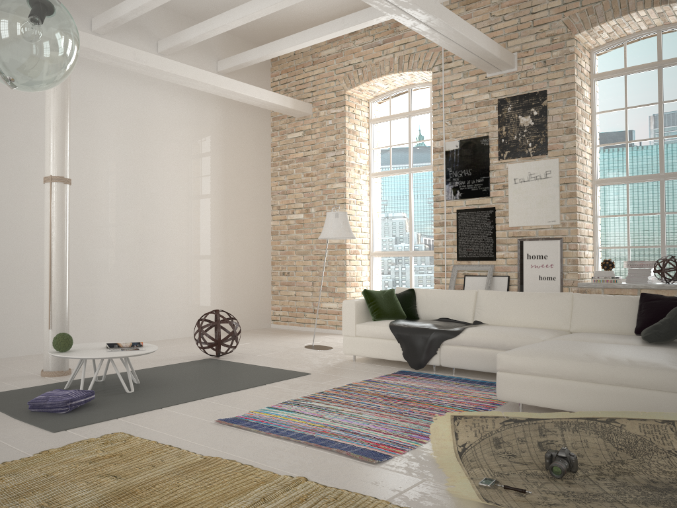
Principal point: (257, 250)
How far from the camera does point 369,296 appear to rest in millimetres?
6512

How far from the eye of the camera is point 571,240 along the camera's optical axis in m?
6.85

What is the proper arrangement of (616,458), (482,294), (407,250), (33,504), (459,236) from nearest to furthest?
1. (33,504)
2. (616,458)
3. (482,294)
4. (459,236)
5. (407,250)

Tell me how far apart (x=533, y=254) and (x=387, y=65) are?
3416mm

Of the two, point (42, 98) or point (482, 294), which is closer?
point (482, 294)

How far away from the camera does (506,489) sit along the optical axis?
2743 mm

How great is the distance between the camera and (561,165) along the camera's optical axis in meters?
6.93

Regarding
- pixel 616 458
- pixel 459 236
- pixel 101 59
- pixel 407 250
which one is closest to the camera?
pixel 616 458

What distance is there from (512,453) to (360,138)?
6.81 metres

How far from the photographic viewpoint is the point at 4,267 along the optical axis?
6.79 m

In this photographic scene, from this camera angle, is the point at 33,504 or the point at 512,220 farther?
the point at 512,220

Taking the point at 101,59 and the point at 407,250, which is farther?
the point at 407,250

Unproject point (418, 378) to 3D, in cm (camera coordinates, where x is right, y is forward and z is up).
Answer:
(149, 545, -118)

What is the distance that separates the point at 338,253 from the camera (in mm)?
9116

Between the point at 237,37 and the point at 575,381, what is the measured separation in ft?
24.8

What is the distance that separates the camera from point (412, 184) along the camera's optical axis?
29.6 feet

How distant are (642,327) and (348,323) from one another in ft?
8.85

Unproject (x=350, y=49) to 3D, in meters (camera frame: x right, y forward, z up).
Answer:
(1.43, 9.03, 3.09)

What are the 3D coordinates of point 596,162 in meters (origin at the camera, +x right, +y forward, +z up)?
(4.19, 7.29, 1.10)

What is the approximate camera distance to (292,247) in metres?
9.76

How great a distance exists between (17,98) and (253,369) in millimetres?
4196

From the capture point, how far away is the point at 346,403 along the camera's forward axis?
4487mm

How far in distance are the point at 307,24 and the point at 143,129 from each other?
10.2 ft
